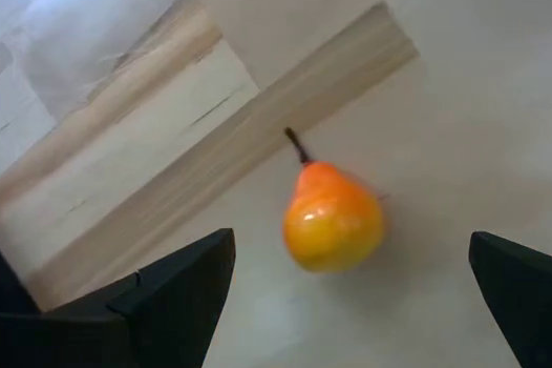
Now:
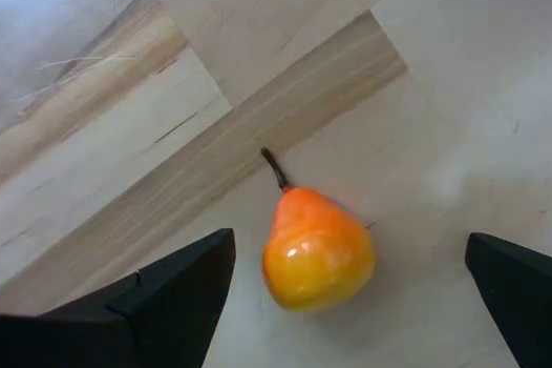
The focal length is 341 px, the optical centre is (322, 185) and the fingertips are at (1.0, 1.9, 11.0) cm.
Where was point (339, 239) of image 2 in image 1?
[350, 206]
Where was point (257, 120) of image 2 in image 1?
[282, 102]
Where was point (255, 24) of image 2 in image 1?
[281, 17]
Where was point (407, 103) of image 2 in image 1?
[417, 86]
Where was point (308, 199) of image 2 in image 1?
[324, 172]
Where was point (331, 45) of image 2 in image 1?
[347, 34]
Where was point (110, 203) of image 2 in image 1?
[154, 178]
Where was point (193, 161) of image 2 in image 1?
[226, 139]
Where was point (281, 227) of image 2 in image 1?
[300, 195]
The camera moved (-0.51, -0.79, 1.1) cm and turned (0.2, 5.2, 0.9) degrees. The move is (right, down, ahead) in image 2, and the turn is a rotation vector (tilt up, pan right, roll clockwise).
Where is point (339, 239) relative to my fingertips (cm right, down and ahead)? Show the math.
Same point in image 1: (350, 206)
Lens distortion: small
With the camera's turn undone = (350, 206) rotated by (-0.2, -5.2, -0.9) degrees = (319, 207)
Disparity in y = 207 - 239 = -32 px
Pixels from centre = 207 - 185 = 22 px
Depth = (focal length * move down - pixels from centre * move ahead) / disparity = (341 * (-0.79) - 22 * 1.1) / (-32) = (-269.39 - 24.2) / (-32) = -293.59 / (-32) = 9.2 cm
Right of the camera = (x - centre x) * depth / focal length = (339 - 322) * 9.2 / 341 = 0.5 cm
Down from the camera = (y - centre y) * depth / focal length = (239 - 185) * 9.2 / 341 = 1.5 cm
From the fingertips = (right, down, depth) - fingertips = (0.5, 1.5, 9.2) - (1.0, 1.9, 11.0) = (-0.5, -0.4, -1.8) cm
Is that point where the fingertips would close? maybe
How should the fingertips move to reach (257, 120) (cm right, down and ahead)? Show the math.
Same point in image 1: (282, 102)
Lens distortion: small
With the camera's turn undone = (282, 102) rotated by (-0.2, -5.2, -0.9) degrees = (249, 103)
Disparity in y = 103 - 120 = -17 px
Pixels from centre = 103 - 185 = -82 px
Depth = (focal length * move down - pixels from centre * move ahead) / disparity = (341 * (-0.79) - (-82) * 1.1) / (-17) = (-269.39 - (-90.2)) / (-17) = -179.19 / (-17) = 10.5 cm
Right of the camera = (x - centre x) * depth / focal length = (257 - 322) * 10.5 / 341 = -2.0 cm
Down from the camera = (y - centre y) * depth / focal length = (120 - 185) * 10.5 / 341 = -2.0 cm
From the fingertips = (right, down, depth) - fingertips = (-2.0, -2.0, 10.5) - (1.0, 1.9, 11.0) = (-3.0, -3.9, -0.5) cm
Is that point where the fingertips would close? no
